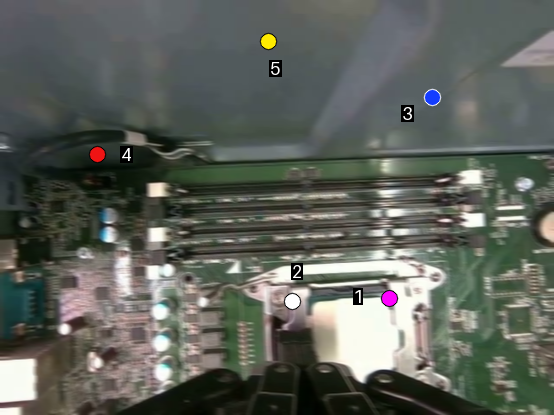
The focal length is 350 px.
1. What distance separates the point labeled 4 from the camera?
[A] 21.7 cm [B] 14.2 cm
B
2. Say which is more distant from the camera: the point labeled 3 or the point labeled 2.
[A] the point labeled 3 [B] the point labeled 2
B
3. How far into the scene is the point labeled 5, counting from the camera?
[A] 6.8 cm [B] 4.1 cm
A
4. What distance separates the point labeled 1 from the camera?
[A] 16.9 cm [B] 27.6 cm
A
